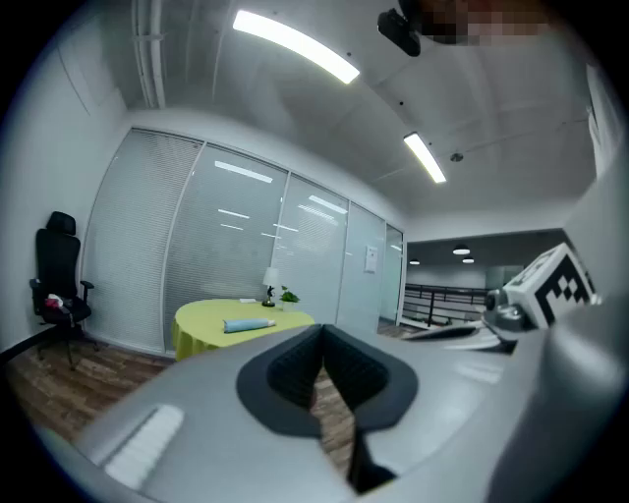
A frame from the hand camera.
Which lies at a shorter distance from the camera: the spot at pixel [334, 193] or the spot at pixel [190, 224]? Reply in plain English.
The spot at pixel [190, 224] is closer to the camera.
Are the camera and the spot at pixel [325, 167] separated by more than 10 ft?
No.
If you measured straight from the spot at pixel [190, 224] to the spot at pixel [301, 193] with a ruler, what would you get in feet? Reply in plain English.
Roughly 4.4 ft in a straight line.
